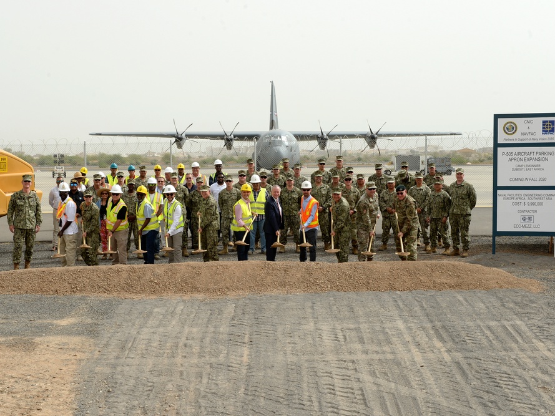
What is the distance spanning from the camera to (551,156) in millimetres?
14364

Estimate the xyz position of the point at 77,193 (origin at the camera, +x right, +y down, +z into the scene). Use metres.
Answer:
(-4.44, -0.33, 14.53)

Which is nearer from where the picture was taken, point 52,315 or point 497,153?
point 52,315

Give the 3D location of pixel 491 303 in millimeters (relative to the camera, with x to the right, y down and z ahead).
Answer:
(3254, 1452, 9930)

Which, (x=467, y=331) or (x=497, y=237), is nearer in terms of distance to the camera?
(x=467, y=331)

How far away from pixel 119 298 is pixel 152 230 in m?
2.85

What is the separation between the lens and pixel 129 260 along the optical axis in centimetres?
1493

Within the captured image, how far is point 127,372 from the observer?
7.25 metres

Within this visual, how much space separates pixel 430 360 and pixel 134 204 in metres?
8.52

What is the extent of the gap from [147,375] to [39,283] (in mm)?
4783

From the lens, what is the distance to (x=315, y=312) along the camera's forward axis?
952cm

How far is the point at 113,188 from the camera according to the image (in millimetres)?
13219

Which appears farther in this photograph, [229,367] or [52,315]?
[52,315]

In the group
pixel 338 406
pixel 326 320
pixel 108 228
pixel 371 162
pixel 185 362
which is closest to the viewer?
pixel 338 406

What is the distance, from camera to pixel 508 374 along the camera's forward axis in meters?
7.14

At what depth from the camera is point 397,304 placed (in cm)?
983

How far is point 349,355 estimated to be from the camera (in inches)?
303

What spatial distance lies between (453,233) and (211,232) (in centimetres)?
570

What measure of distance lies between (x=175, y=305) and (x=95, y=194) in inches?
234

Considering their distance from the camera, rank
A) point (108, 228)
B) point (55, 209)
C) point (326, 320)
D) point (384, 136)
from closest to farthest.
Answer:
point (326, 320) → point (108, 228) → point (55, 209) → point (384, 136)

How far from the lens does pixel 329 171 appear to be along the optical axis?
729 inches

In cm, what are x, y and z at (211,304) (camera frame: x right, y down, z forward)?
(-101, 149, 1008)

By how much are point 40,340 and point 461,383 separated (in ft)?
17.1
